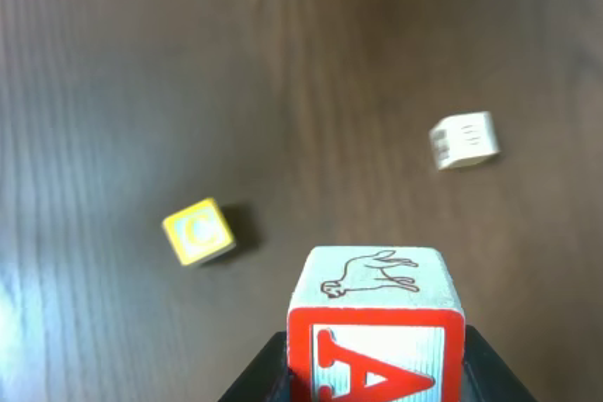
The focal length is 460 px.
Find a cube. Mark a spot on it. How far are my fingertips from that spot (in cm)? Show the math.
Where the fingertips would meet: at (366, 366), depth ≈ 9.5 cm
Cube: at (375, 318), depth ≈ 7.2 cm
Forward = object depth − fingertip depth = 7.2 − 9.5 = -2.3 cm
Right of the fingertips ≈ 0.2 cm
Down from the fingertips ≈ -1.6 cm
Total distance = √(forward² + right² + down²) = √((-2.3)² + 0.2² + (-1.6)²) = 2.8 cm
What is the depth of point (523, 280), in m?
0.327
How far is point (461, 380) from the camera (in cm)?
7.5
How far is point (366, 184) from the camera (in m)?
0.317
